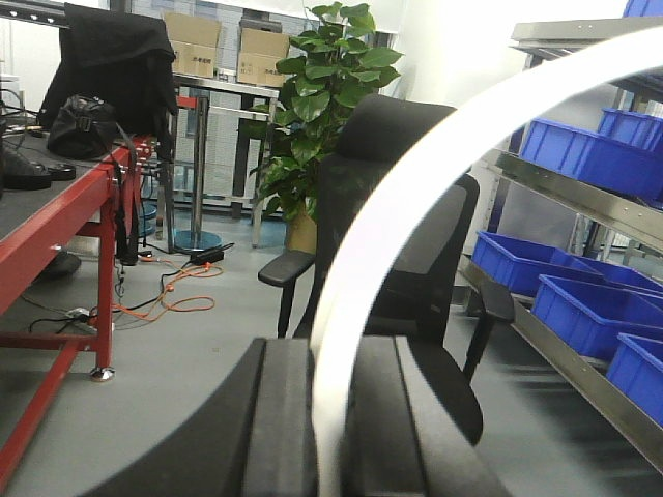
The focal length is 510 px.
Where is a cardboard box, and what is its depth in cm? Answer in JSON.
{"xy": [263, 49], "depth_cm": 270.8}
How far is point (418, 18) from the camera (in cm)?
278.0
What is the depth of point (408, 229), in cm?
8.5
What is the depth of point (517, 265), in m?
2.10
